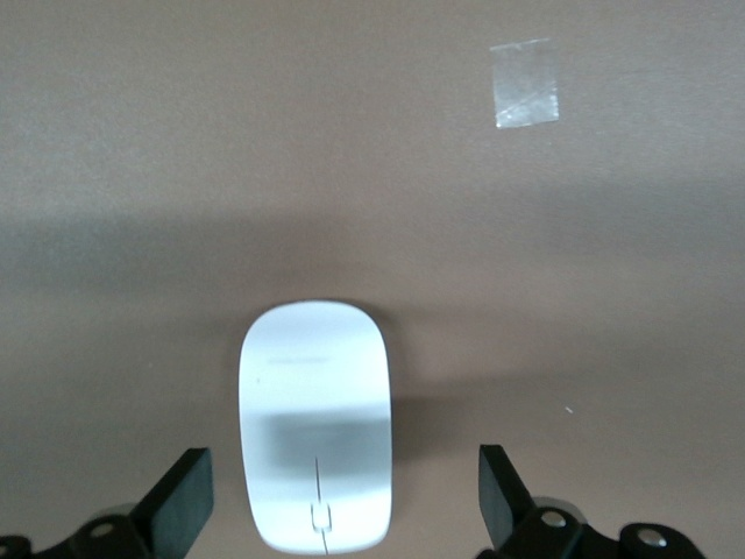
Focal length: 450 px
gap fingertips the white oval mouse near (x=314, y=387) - 0.03 m
